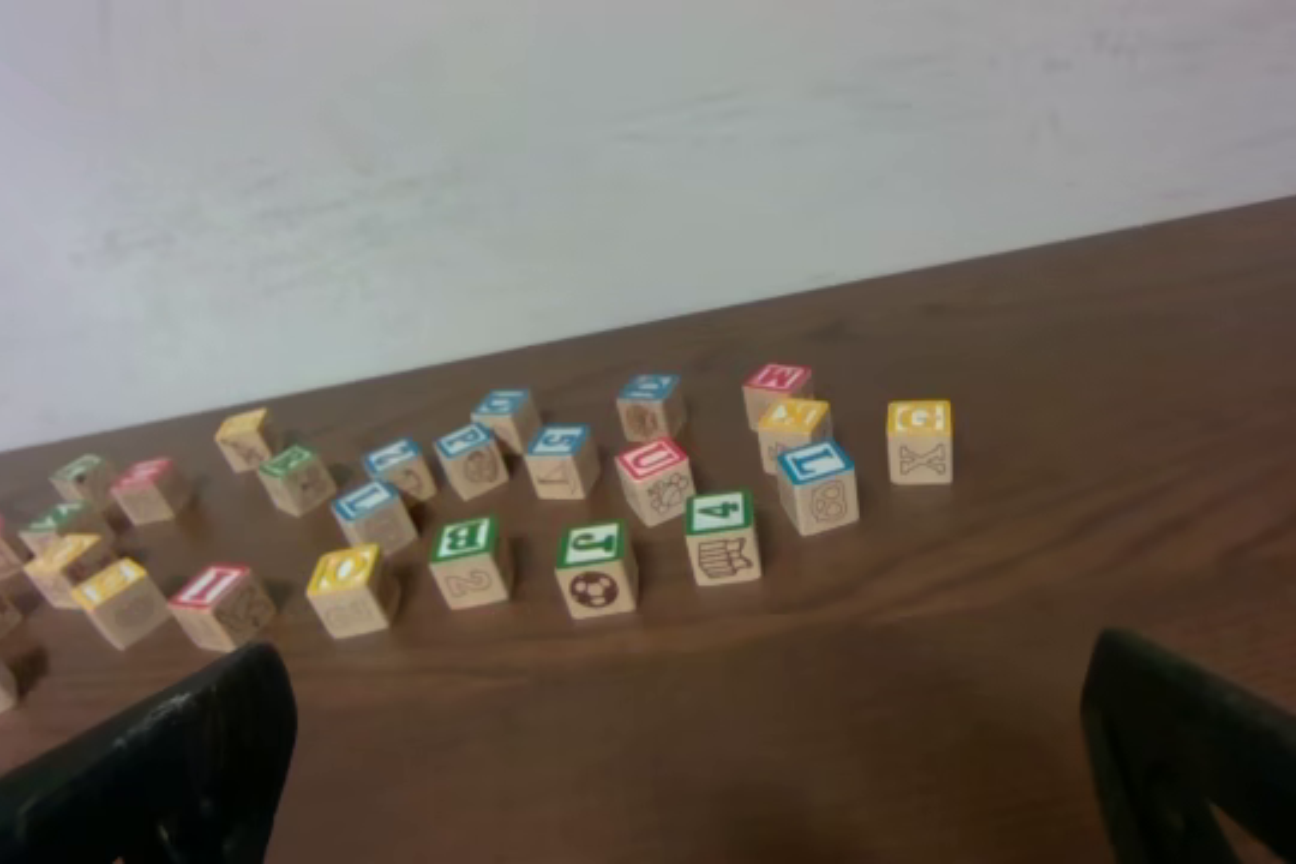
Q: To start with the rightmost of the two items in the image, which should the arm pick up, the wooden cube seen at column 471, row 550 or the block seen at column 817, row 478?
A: the block
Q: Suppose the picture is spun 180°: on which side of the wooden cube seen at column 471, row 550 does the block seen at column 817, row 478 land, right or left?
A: left
